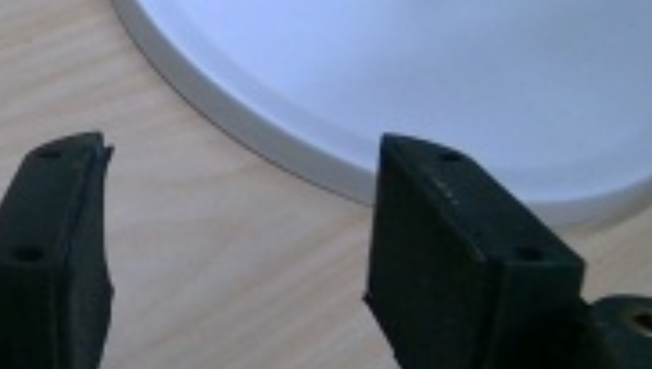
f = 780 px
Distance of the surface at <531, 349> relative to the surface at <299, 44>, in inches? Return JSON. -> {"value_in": 6.1}
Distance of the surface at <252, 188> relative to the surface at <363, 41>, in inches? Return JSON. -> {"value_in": 2.4}
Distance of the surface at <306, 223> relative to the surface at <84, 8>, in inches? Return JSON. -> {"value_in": 3.7}
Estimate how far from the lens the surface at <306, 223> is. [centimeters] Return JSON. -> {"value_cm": 20.2}
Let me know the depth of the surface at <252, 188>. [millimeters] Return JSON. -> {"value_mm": 203}
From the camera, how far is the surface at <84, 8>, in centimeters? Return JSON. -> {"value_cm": 22.2}
